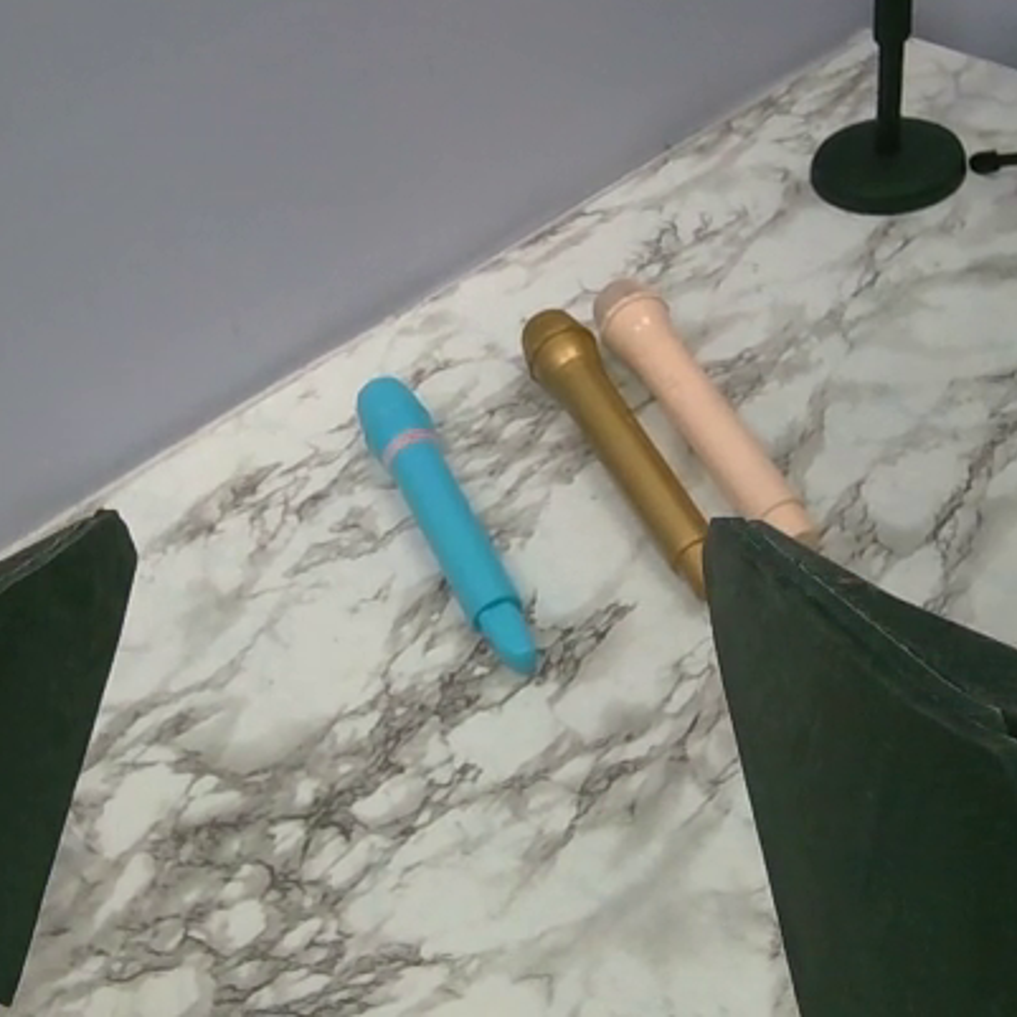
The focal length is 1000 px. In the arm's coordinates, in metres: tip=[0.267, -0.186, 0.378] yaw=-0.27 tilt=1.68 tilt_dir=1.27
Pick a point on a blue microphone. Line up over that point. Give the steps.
Blue microphone: at (442, 518)
Spot straight below the gripper: below the image
Gap right in the image ≈ -0.083 m
Gap up in the image ≈ 0.290 m
Image right, in the arm's axes = (cos(yaw), sin(yaw)) = (cos(-0.27), sin(-0.27)) = (0.964, -0.267)
Image up, in the arm's axes = (-sin(yaw), cos(yaw)) = (0.267, 0.964)
Move = gap right × image right + gap up × image up = -0.083 × (0.964, -0.267) + 0.290 × (0.267, 0.964) = (-0.003, 0.302) m
New position = tip + move = (0.267, -0.186) + (-0.003, 0.302) = (0.264, 0.116) m
Length of the move = √((-0.003)² + 0.302²) = 0.302 m
Lined up to begin with (within 0.02 m)? 0.302 ≥ 0.02, so no
